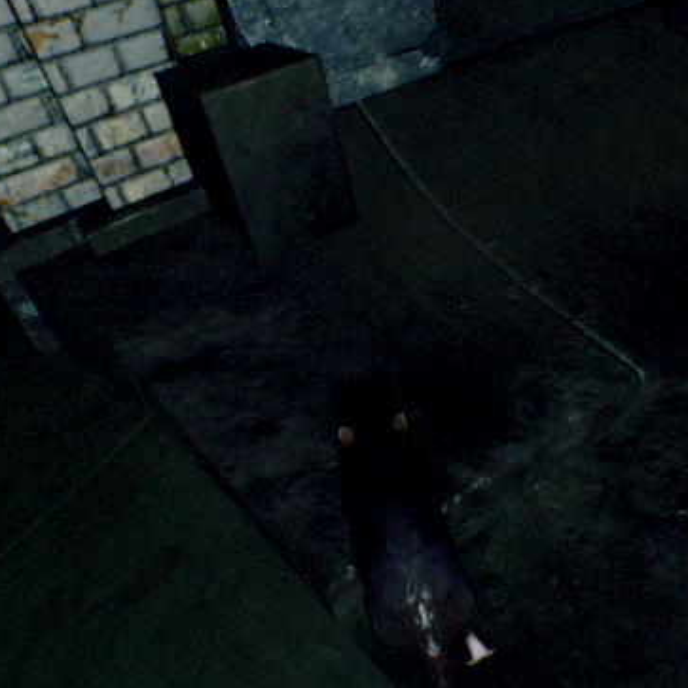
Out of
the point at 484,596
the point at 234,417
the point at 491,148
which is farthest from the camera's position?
the point at 491,148

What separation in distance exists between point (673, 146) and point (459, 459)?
136cm

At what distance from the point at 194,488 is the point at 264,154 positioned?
0.85 m

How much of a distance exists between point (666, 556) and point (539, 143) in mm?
1342

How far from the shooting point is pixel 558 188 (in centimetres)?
180

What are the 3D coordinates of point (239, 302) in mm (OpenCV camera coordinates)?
(-274, -116, 1626)

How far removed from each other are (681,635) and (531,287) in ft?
2.74

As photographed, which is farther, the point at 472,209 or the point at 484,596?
the point at 472,209

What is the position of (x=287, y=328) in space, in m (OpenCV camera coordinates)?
(-0.14, -0.04, 1.55)

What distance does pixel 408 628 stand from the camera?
82 centimetres

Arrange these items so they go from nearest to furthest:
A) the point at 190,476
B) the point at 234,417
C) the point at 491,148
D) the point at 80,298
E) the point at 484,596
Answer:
the point at 484,596, the point at 234,417, the point at 190,476, the point at 80,298, the point at 491,148

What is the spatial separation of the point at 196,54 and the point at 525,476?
63.9 inches

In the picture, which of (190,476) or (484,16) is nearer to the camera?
(190,476)

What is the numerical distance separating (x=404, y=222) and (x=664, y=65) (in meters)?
1.18

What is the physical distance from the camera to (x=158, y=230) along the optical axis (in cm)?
191

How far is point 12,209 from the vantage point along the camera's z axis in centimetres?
193

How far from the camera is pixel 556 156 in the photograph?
6.16 feet

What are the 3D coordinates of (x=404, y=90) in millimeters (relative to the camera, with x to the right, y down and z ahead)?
(212, -881, 2039)

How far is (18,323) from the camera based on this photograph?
2051 millimetres

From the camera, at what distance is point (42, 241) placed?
191 cm

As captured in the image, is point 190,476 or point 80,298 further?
point 80,298

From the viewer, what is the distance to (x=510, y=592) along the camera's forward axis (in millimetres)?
1073

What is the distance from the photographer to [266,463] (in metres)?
1.27
